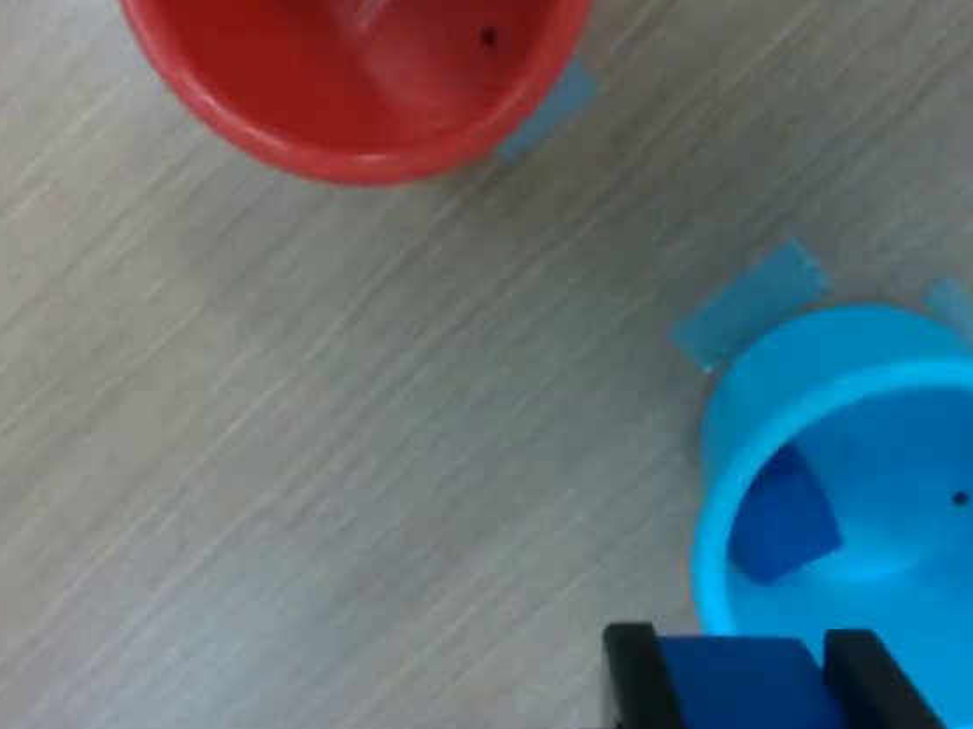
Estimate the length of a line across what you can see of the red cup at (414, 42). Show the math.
Real size: about 8.7 cm
Edge pixels: (139, 42), (575, 42)
Size in the image = 575 - 139 = 436 px
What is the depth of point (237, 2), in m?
0.256
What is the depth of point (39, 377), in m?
0.320
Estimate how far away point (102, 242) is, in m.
0.306
